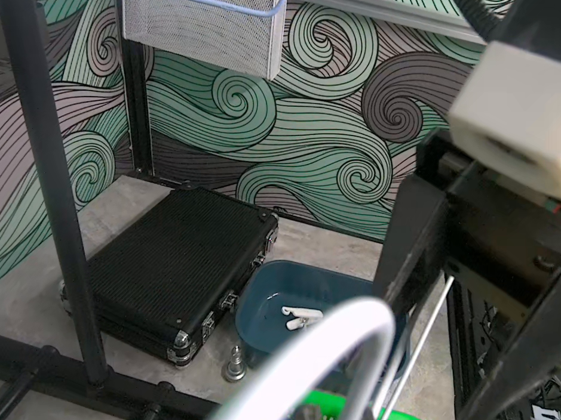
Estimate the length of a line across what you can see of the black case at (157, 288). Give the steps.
Actual span ≈ 28.5 cm
Opposite edges: (124, 340), (219, 194)
Apparent span = √((219 - 124)² + (340 - 194)²) = 174 px
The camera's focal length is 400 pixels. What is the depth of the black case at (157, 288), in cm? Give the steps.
Depth = focal length × actual span / apparent span = 400 × 28.5 / 174 = 65.5 cm
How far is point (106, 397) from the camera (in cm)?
48.0
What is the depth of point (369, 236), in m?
0.909
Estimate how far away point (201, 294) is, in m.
0.576
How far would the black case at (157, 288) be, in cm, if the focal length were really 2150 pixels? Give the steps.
Depth = focal length × actual span / apparent span = 2150 × 28.5 / 174 = 352.2 cm
